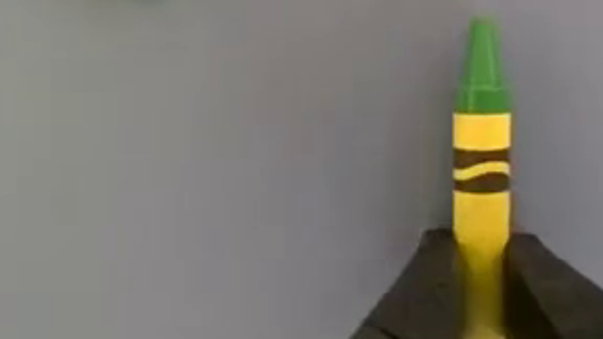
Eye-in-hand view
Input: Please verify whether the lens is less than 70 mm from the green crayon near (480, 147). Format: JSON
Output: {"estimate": false}
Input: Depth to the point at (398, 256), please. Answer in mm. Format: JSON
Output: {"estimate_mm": 105}
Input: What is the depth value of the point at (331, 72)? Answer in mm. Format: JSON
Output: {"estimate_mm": 101}
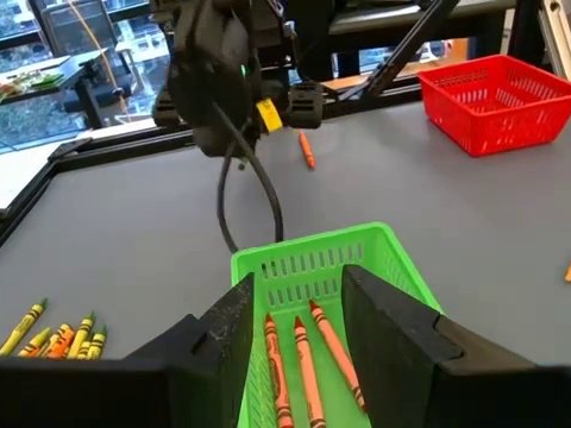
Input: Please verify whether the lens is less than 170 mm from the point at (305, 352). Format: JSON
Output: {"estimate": false}
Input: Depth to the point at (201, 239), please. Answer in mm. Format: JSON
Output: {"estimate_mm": 390}
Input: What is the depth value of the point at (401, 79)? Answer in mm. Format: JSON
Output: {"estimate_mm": 610}
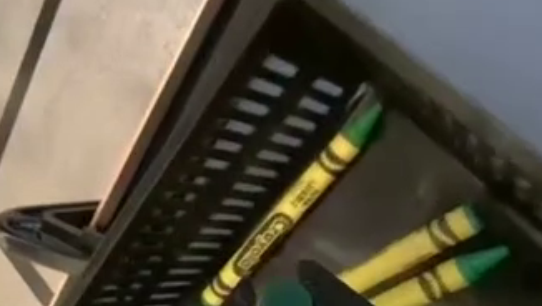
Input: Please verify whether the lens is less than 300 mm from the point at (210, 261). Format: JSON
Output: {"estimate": true}
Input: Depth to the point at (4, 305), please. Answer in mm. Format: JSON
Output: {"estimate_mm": 1647}
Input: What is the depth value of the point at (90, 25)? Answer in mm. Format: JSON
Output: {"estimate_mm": 1455}
